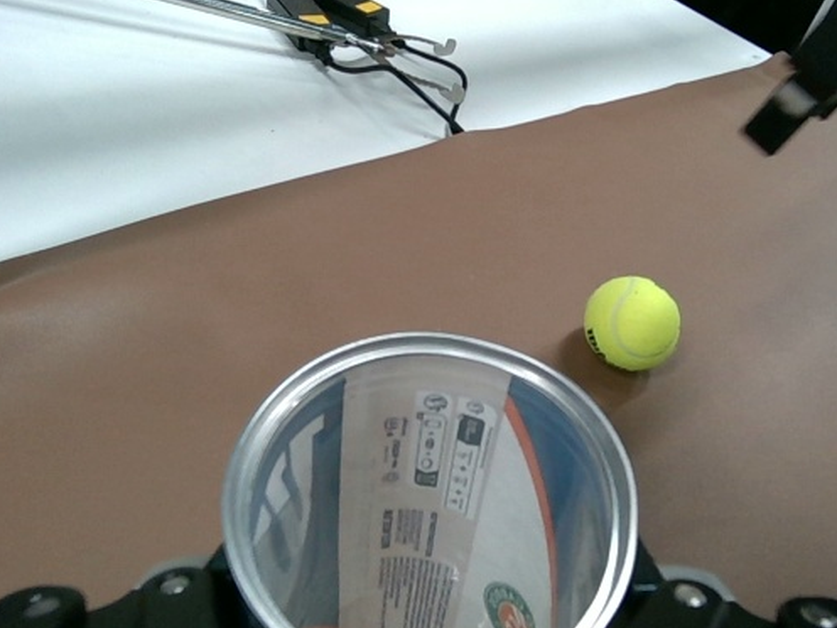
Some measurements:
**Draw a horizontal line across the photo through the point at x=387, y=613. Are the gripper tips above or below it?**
The gripper tips appear above the point at x=387, y=613 in the photo.

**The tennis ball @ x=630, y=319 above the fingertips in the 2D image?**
Yes.

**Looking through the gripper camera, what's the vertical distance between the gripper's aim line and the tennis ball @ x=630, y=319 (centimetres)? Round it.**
Nudge it 2 centimeters up.

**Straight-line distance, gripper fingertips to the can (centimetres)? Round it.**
roughly 1 centimeter

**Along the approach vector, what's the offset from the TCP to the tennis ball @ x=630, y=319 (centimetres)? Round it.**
Roughly 29 centimeters.

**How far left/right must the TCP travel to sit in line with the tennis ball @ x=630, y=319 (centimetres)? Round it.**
11 centimeters right to line up with the tennis ball @ x=630, y=319.

